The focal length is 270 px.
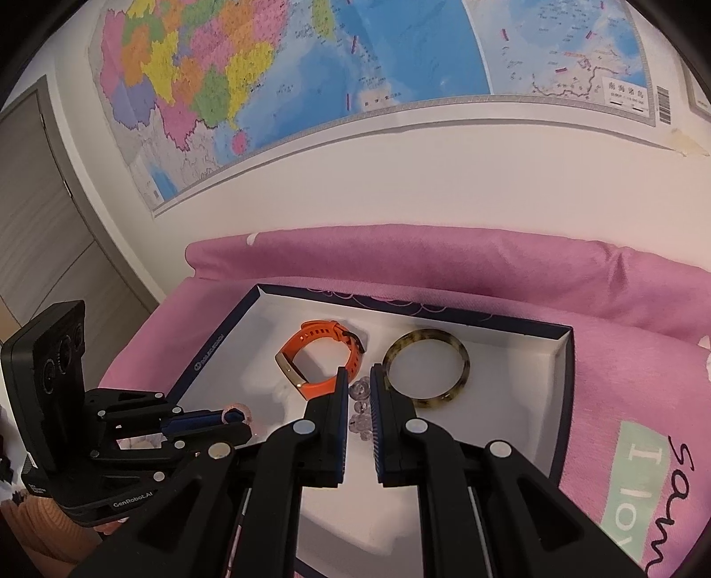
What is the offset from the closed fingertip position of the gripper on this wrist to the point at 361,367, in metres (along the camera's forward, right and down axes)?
(0.074, 0.002, 0.009)

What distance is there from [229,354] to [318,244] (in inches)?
6.17

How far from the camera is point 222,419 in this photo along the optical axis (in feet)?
0.501

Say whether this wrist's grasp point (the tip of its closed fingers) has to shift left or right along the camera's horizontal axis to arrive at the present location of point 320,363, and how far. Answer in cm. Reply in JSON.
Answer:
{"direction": "left", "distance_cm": 3.1}

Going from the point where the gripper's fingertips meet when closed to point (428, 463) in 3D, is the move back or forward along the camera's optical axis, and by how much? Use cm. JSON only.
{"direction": "back", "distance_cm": 6.7}

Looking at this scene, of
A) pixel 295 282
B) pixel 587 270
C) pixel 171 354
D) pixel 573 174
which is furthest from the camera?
pixel 171 354

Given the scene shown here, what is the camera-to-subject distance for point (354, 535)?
0.387 ft

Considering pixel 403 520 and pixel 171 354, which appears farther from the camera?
pixel 171 354

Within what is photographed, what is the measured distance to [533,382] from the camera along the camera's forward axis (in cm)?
14.7

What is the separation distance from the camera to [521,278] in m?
0.197

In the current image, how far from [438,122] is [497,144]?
1.88 inches

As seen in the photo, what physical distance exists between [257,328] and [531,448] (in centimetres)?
26.9

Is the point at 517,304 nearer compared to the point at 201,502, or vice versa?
the point at 201,502

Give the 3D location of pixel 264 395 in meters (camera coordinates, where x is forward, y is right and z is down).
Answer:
(0.213, -0.079, 0.074)

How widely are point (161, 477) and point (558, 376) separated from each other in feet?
0.781

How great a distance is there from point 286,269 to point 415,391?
0.253 m

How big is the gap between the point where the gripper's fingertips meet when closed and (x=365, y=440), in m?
0.058

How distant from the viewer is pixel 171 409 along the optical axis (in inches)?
5.80

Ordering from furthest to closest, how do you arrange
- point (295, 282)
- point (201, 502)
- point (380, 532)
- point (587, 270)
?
point (295, 282)
point (587, 270)
point (380, 532)
point (201, 502)

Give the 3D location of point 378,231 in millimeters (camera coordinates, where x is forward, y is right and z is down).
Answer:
(262, 21, -76)

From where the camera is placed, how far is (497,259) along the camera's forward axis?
0.203 meters

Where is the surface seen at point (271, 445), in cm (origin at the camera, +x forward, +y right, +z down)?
(6.7, -2.4, 3.9)

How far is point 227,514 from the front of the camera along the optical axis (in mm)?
49

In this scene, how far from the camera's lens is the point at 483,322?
169 millimetres

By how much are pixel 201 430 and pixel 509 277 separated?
0.255m

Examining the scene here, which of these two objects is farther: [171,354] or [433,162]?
[171,354]

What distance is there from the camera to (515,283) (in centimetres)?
20.2
